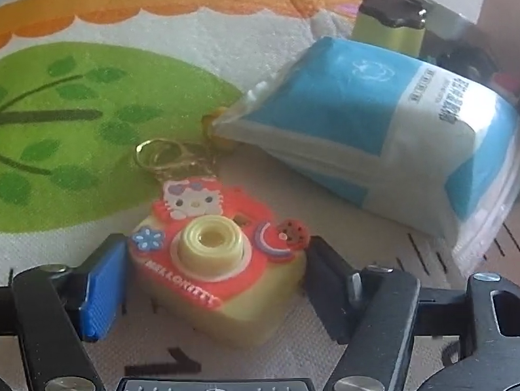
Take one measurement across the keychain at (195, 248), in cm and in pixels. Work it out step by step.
Actual size ~ 4.1 cm
Edges: (151, 294), (248, 195)
Apparent size = sqrt((248 - 151)**2 + (294 - 195)**2) = 139 px
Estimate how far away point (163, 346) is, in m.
0.14
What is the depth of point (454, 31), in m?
0.25
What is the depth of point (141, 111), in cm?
23.2
